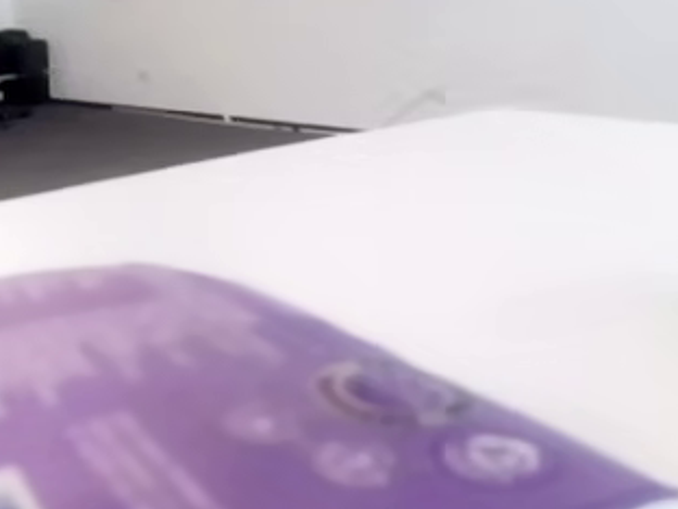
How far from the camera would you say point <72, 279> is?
Estimated at 14.5 cm.
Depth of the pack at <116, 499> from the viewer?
Maybe 8.0 cm.
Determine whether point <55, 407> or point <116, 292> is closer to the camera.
Point <55, 407>, it seems.
